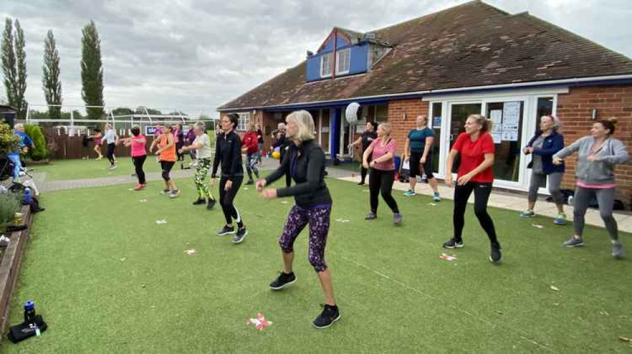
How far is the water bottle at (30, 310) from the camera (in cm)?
295.9
